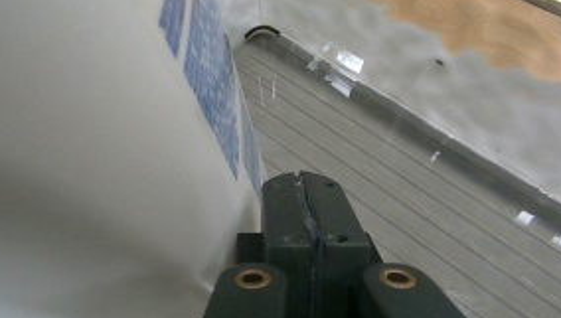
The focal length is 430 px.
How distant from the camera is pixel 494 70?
0.503 ft

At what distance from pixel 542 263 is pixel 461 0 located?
0.332 ft

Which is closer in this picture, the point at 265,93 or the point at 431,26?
the point at 431,26

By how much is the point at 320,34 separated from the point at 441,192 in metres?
0.090

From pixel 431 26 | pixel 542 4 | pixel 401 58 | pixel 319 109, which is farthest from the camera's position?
pixel 319 109

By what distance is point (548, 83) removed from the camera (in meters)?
0.143

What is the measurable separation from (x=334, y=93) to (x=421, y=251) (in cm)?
8.2

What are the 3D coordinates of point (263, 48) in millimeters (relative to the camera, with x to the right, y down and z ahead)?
(-9, -56, 221)

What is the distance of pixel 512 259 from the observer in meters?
0.165

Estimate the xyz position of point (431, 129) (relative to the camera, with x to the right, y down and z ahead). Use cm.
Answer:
(6.6, -1.3, 19.3)

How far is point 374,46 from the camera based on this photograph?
18.6 centimetres

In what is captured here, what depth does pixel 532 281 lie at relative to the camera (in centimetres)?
16.1

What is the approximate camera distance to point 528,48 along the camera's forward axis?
139 mm

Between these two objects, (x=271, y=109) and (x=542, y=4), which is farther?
(x=271, y=109)

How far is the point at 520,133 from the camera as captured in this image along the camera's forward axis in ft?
0.545

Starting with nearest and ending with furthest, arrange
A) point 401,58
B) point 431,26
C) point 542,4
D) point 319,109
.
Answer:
point 542,4 < point 431,26 < point 401,58 < point 319,109

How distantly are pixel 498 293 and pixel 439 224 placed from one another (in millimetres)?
32

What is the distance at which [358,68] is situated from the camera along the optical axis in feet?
0.668

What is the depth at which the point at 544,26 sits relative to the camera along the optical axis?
0.429 feet

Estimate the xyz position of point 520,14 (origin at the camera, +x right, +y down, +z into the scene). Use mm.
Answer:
(71, -43, 133)

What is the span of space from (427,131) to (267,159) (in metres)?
0.071

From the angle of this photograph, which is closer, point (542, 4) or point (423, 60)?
point (542, 4)
